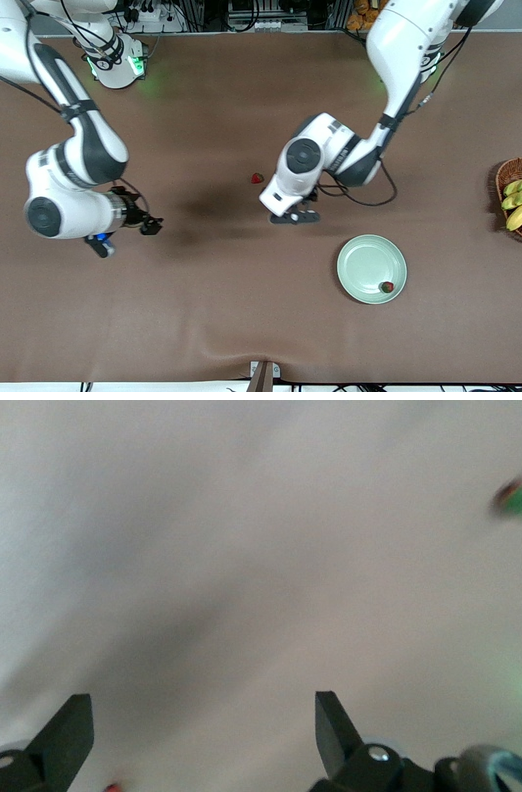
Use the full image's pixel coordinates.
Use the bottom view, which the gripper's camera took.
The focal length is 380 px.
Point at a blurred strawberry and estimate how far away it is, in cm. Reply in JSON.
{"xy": [516, 498], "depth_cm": 30.5}
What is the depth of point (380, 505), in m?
0.301
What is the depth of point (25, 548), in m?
0.281
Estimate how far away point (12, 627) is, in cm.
31.2
